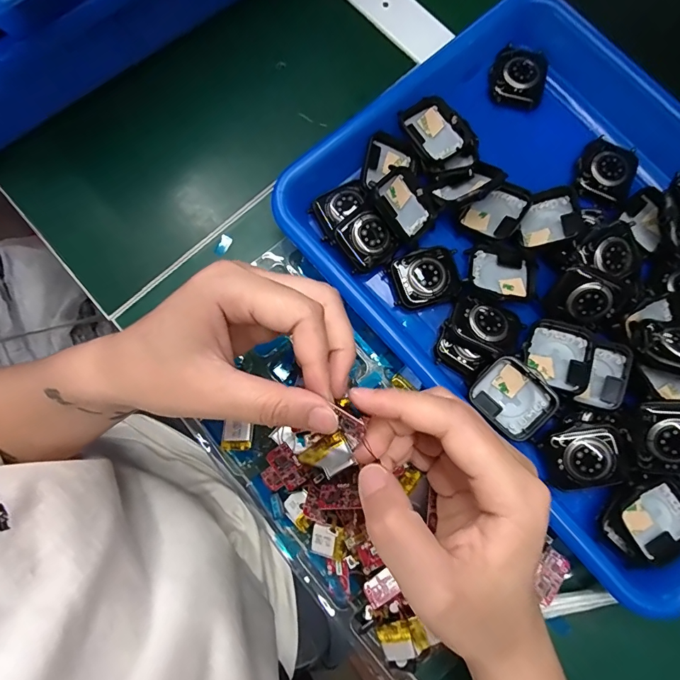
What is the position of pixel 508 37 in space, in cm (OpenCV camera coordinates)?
(11.7, -20.9, 28.4)

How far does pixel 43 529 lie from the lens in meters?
0.198

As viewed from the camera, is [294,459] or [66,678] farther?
[294,459]

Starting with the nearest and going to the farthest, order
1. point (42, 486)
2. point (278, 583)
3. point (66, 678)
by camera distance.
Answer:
point (66, 678), point (42, 486), point (278, 583)

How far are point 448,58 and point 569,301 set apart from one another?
0.177 m

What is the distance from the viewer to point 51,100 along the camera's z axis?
0.984 feet

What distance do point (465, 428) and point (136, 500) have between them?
0.876 feet

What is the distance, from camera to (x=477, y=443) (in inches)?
6.11

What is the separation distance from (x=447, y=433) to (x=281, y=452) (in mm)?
113

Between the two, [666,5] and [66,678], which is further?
[666,5]

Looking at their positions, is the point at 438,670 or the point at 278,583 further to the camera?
the point at 278,583

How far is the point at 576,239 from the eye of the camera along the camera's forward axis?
0.243 m

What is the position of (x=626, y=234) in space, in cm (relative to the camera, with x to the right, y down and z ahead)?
(17.3, -6.3, 24.7)

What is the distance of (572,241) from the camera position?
24.2 cm

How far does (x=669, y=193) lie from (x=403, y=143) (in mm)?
171

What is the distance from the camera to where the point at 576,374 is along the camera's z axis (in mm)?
240

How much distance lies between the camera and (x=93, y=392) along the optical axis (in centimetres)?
19.4

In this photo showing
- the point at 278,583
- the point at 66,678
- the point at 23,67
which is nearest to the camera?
the point at 66,678

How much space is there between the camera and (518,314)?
0.838 feet

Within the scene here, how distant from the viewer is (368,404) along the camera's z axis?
0.165 metres

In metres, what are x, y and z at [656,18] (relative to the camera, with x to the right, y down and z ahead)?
(0.673, -0.682, 0.871)

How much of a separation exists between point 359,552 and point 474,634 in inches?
3.59

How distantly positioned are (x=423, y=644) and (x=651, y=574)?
13.1cm
